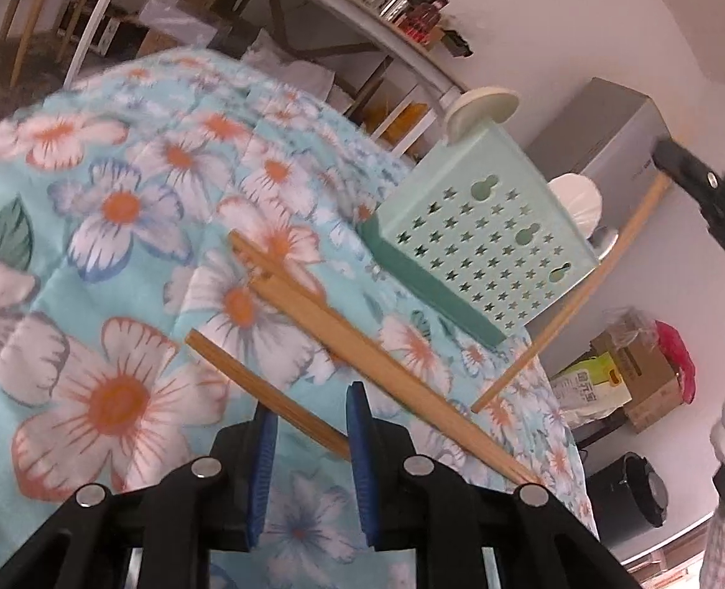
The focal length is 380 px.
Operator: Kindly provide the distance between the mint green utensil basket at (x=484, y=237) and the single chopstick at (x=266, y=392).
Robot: 223 mm
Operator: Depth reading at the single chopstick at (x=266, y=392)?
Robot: 117 mm
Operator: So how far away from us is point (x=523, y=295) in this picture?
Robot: 328 mm
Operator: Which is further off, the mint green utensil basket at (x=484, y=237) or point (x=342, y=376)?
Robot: The mint green utensil basket at (x=484, y=237)
